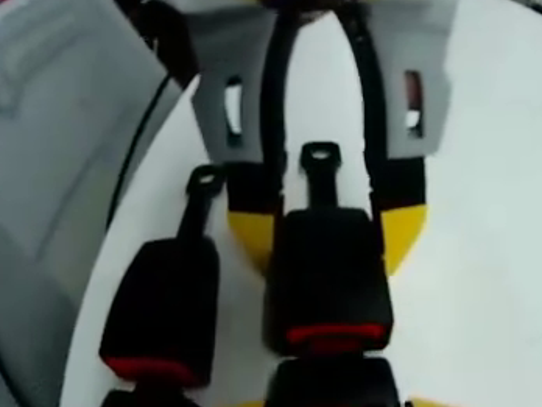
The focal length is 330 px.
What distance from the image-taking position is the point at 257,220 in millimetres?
142

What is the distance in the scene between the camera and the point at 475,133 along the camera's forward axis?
249mm

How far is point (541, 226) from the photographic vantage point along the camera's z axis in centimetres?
17.0

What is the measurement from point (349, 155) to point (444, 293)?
12.6 cm

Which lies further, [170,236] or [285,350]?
[170,236]

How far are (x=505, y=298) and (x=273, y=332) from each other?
128 mm

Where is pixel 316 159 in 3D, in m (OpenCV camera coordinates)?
(0.032, -0.031, 0.232)

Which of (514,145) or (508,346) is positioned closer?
(508,346)

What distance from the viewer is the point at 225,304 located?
0.166 meters

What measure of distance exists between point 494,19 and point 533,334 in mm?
876

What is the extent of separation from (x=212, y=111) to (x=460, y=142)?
8.43 inches

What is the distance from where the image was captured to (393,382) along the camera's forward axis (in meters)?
0.107

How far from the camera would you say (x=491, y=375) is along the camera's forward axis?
0.377 feet

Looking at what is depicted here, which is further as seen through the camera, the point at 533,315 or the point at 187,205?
the point at 187,205

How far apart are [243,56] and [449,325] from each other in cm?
15.2

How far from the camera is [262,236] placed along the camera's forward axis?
0.483ft

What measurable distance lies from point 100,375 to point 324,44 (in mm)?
461

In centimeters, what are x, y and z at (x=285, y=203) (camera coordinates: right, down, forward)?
(0.9, 0.0, 21.1)

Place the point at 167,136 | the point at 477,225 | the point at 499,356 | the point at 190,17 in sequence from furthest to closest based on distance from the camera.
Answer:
1. the point at 167,136
2. the point at 477,225
3. the point at 499,356
4. the point at 190,17

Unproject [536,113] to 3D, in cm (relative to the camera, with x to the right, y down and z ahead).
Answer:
(29.4, -12.1, 27.9)

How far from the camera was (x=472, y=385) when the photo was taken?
0.374 feet

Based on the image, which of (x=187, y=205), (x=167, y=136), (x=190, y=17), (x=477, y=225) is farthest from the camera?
(x=167, y=136)

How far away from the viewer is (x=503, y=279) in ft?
0.489
